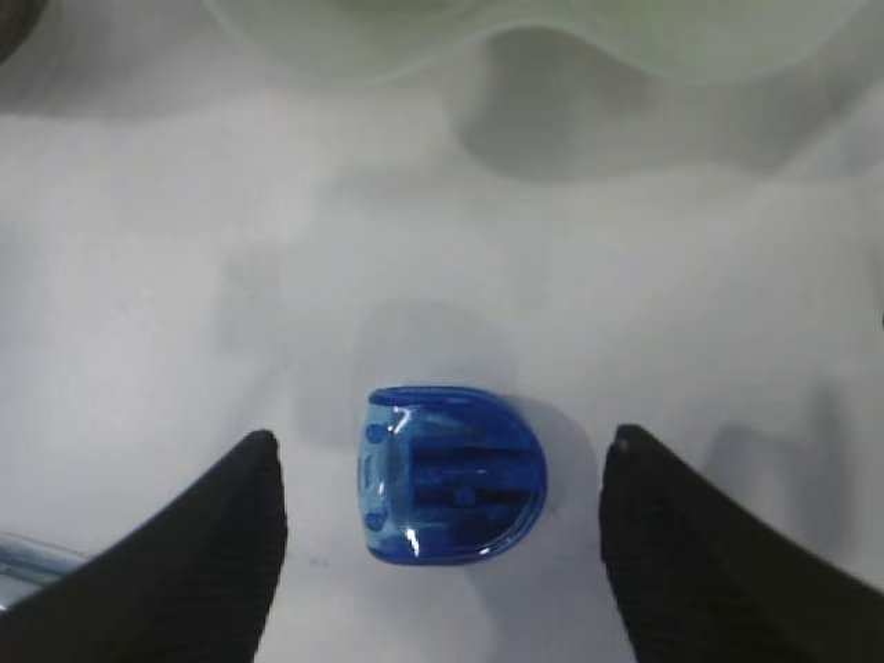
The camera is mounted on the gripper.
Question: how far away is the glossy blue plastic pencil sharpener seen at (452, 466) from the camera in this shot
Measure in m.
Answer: 0.146

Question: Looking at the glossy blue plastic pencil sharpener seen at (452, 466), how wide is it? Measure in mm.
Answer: 40

